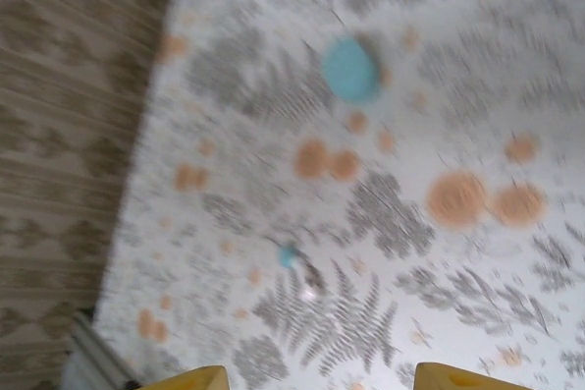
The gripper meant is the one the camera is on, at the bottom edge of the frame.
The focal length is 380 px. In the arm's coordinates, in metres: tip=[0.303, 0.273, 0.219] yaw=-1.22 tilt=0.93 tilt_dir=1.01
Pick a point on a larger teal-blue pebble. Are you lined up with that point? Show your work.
Larger teal-blue pebble: pixel (350, 69)
Where the gripper would land if lowered vertically: (513, 348)
Offset right in the image ≈ -0.088 m
Offset up in the image ≈ 0.225 m
Image right, in the arm's axes = (cos(yaw), sin(yaw)) = (cos(-1.22), sin(-1.22)) = (0.344, -0.939)
Image up, in the arm's axes = (-sin(yaw), cos(yaw)) = (0.939, 0.344)
Move = offset right × image right + offset up × image up = -0.088 × (0.344, -0.939) + 0.225 × (0.939, 0.344) = (0.181, 0.160) m
Goal = tip + move = (0.303, 0.273) + (0.181, 0.160) = (0.484, 0.433) m
Length of the move = √(0.181² + 0.160²) = 0.242 m
Lined up (within 0.02 m)? 0.242 ≥ 0.02, so no
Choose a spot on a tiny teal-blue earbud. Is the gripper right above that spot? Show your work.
Tiny teal-blue earbud: pixel (288, 256)
Where the gripper would land if lowered vertically: (513, 348)
Offset right in the image ≈ -0.180 m
Offset up in the image ≈ 0.081 m
Image right, in the arm's axes = (cos(yaw), sin(yaw)) = (cos(-1.22), sin(-1.22)) = (0.344, -0.939)
Image up, in the arm's axes = (-sin(yaw), cos(yaw)) = (0.939, 0.344)
Move = offset right × image right + offset up × image up = -0.180 × (0.344, -0.939) + 0.081 × (0.939, 0.344) = (0.014, 0.197) m
Goal = tip + move = (0.303, 0.273) + (0.014, 0.197) = (0.317, 0.470) m
Length of the move = √(0.014² + 0.197²) = 0.197 m
Lined up (within 0.02 m)? 0.197 ≥ 0.02, so no
